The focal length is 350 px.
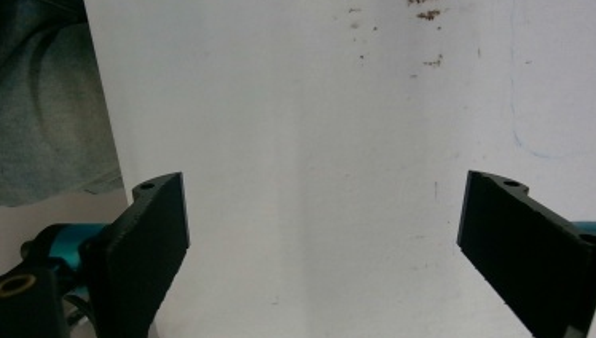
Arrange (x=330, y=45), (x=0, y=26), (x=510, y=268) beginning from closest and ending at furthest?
(x=510, y=268) < (x=330, y=45) < (x=0, y=26)

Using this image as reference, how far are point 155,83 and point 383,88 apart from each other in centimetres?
16.5

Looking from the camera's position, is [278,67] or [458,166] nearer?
[278,67]

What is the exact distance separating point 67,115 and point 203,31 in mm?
186

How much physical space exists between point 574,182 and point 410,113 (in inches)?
5.86

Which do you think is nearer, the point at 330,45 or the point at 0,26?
the point at 330,45

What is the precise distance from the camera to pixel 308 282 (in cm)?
28.3

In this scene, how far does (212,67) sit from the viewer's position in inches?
9.64

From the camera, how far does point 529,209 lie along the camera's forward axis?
77 millimetres

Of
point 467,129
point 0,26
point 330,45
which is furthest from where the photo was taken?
point 0,26

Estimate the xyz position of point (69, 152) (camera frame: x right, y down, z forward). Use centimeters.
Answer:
(-23.0, -1.7, 33.9)

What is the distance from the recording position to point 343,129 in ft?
0.856

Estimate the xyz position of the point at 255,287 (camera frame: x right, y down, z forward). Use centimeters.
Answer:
(-3.4, 9.7, 28.1)

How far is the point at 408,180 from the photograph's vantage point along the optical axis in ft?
0.895

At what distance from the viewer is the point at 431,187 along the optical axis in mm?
275

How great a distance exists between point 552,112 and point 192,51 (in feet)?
0.900

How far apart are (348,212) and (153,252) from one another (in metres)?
0.208

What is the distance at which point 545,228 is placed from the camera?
7.3 cm

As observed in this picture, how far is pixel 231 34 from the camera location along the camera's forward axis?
0.792 feet

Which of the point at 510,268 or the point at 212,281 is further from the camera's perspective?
the point at 212,281

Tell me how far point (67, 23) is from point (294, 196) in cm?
31.1

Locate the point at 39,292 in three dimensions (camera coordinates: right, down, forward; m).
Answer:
(-0.042, 0.020, 0.055)

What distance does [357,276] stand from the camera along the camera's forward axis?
0.286 metres
